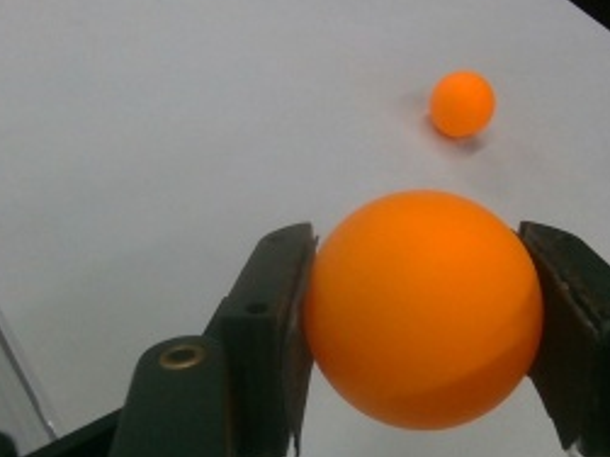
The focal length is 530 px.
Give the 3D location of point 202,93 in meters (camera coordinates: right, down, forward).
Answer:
(-0.055, -0.075, 0.301)

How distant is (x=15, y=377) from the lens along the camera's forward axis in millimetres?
190

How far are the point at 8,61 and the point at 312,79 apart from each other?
16.1 cm

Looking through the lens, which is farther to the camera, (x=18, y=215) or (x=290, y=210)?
(x=290, y=210)

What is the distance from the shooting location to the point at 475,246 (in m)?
0.07

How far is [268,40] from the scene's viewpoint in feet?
1.14

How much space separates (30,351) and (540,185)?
284 mm

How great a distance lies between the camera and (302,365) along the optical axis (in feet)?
0.28

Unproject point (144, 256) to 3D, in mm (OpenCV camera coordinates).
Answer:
(-66, 12, 229)

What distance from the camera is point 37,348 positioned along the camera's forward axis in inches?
7.75

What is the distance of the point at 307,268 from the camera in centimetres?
9.0

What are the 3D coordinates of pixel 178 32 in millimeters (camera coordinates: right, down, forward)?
(-75, -118, 330)

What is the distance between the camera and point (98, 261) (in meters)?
0.22

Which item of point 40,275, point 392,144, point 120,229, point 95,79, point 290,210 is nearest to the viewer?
point 40,275

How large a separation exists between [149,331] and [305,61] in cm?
20.6

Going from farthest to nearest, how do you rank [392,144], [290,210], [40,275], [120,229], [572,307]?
[392,144], [290,210], [120,229], [40,275], [572,307]

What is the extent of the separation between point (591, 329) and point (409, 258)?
0.085 ft

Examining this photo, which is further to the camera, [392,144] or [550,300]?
[392,144]

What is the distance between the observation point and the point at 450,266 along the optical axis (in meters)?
0.07

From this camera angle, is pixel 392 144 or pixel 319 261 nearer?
pixel 319 261

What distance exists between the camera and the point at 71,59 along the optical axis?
29.4cm

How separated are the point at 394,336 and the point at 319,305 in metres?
0.02

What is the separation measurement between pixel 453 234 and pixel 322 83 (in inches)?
10.95
